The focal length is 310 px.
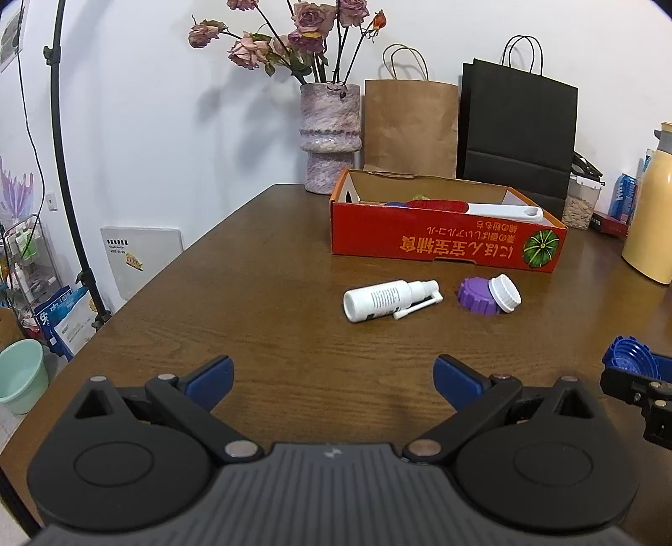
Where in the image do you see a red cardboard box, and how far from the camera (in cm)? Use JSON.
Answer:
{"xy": [445, 244], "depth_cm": 37.3}

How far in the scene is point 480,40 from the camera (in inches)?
19.58

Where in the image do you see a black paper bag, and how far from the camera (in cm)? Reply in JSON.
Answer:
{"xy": [519, 126], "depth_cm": 49.7}

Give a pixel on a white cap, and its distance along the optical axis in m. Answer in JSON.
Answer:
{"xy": [506, 293], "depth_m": 0.279}

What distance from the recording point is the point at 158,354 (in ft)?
0.774

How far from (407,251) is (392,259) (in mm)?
23

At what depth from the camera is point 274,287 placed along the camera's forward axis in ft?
1.092

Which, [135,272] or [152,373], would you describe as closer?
[152,373]

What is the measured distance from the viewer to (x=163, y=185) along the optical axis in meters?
0.829

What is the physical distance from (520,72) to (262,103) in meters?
0.598

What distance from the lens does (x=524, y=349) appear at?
0.809ft

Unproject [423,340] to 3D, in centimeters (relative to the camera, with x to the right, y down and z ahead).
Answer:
(7.7, 5.2, 26.1)

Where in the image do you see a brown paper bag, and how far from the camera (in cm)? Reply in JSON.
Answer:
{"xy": [410, 126], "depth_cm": 58.8}

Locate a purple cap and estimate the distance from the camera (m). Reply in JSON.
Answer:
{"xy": [477, 298], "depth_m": 0.290}

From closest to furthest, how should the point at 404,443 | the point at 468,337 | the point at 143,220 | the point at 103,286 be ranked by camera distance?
the point at 404,443 < the point at 468,337 < the point at 143,220 < the point at 103,286

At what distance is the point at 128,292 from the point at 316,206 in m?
0.974

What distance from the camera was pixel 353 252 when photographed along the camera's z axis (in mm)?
396

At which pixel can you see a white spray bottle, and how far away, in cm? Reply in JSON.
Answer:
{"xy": [389, 300], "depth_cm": 27.6}

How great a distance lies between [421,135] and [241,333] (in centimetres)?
54.1

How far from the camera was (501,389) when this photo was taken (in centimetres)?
8.5

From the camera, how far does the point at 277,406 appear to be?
20.2 centimetres

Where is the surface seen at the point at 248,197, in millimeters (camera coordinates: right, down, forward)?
(-235, -224, 807)

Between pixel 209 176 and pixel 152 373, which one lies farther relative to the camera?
pixel 209 176
